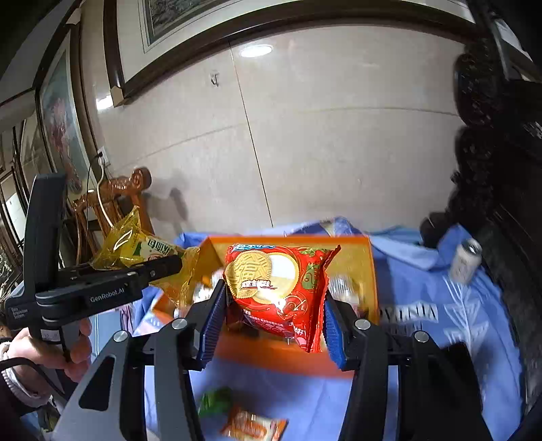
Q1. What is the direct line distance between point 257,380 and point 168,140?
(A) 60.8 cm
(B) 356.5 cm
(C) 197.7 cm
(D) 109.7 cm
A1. (A)

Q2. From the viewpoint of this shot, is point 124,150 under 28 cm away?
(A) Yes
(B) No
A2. (B)

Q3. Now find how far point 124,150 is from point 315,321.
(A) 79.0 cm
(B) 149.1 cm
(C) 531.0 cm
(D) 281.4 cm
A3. (A)

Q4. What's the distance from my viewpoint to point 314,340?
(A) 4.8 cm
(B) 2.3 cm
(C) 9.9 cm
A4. (C)

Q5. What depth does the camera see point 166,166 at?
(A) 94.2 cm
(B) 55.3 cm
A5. (B)

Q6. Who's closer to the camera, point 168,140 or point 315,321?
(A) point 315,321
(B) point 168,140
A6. (A)

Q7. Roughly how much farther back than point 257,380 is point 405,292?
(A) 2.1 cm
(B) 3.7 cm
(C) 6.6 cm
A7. (C)

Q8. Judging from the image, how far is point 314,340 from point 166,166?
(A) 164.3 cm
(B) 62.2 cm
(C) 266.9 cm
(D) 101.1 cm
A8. (B)

